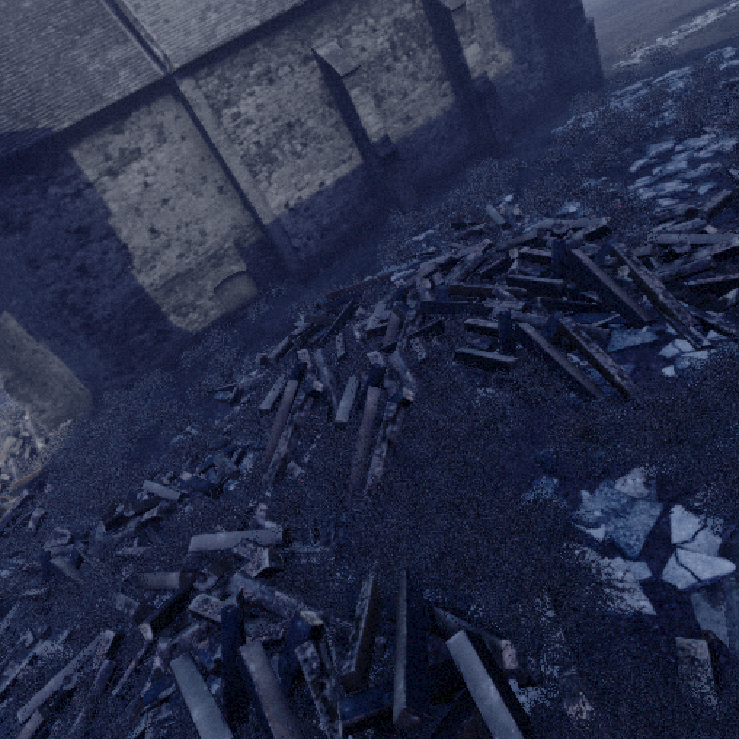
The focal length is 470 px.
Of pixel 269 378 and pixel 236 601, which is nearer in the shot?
pixel 236 601

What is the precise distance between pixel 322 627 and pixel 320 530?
5.00 ft

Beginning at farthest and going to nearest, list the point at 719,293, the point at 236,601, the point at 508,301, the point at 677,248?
1. the point at 508,301
2. the point at 677,248
3. the point at 719,293
4. the point at 236,601

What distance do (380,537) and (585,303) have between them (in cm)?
458

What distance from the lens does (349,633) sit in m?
4.59

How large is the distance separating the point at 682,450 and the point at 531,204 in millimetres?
8392

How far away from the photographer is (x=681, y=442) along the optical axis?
15.1ft

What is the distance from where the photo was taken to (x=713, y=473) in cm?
421

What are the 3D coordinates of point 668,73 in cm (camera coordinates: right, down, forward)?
(950, -942, 1465)

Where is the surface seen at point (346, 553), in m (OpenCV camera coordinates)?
(-0.26, 2.06, 5.28)

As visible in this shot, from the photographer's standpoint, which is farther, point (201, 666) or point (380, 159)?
point (380, 159)

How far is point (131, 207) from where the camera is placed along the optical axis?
44.1ft

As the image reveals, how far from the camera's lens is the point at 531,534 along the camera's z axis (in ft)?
14.3

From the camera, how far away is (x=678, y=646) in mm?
3428

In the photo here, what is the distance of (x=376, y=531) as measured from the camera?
518 centimetres

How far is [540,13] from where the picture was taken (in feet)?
55.0

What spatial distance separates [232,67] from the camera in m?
13.1

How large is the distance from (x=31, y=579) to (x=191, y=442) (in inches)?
132

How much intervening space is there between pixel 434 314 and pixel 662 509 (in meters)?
5.32

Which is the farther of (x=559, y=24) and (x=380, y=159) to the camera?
(x=559, y=24)

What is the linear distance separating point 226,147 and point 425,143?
6.96 m

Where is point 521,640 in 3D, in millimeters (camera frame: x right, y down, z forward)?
(1158, 2067, 3619)

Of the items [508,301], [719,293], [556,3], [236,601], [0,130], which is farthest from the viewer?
[556,3]
